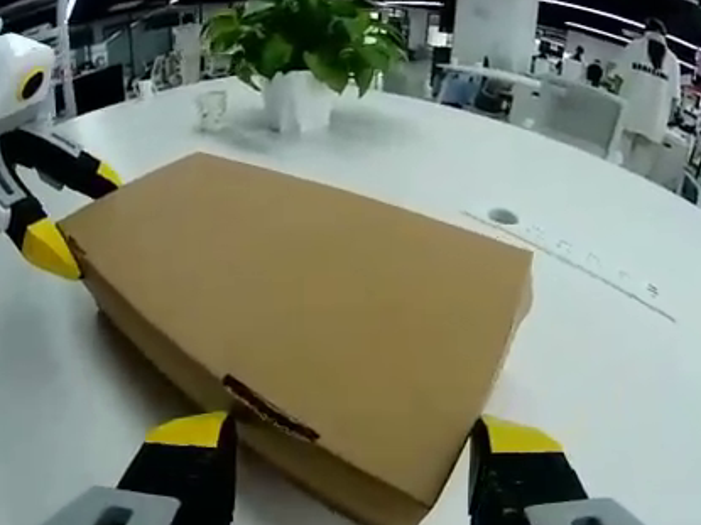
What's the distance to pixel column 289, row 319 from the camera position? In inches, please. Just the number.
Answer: 5.2
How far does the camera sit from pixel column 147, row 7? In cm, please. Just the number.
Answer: 444.7
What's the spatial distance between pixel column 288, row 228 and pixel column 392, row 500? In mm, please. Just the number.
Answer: 134
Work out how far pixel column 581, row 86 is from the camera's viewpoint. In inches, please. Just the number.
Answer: 50.2
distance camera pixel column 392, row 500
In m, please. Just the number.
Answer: 0.089
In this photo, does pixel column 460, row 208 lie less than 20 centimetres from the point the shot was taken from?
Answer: No
